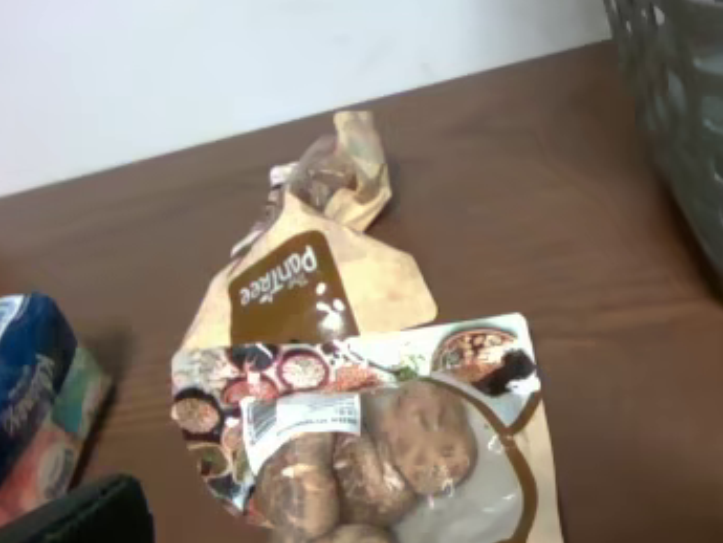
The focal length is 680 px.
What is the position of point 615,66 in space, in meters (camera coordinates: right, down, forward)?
(0.206, -0.168, 0.529)

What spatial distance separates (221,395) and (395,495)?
0.09 m

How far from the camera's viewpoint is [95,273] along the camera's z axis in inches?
21.60

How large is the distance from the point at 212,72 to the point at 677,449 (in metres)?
0.53

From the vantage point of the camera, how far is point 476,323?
1.023ft

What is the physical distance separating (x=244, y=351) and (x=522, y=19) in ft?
1.36

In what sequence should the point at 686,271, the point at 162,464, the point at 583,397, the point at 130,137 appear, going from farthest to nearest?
the point at 130,137 → the point at 162,464 → the point at 686,271 → the point at 583,397

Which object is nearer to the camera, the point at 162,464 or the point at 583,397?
the point at 583,397

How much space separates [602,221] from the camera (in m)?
0.38

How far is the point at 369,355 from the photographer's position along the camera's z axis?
1.012 ft

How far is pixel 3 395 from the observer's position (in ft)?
1.11

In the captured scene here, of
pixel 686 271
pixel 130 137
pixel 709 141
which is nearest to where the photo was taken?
pixel 709 141

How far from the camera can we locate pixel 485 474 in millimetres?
271

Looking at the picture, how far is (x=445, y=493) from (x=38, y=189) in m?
0.60

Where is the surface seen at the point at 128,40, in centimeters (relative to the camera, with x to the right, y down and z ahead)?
(-19.9, -20.2, 63.3)

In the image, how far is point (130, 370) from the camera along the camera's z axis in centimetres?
43.4

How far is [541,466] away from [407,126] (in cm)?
35.8

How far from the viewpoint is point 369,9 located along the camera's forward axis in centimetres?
58.7

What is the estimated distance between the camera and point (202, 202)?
1.910 ft

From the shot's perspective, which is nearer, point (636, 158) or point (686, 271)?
point (686, 271)

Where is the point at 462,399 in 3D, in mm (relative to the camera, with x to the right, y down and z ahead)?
(44, 55, 290)

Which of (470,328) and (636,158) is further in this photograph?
(636,158)

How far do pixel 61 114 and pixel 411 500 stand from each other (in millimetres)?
569
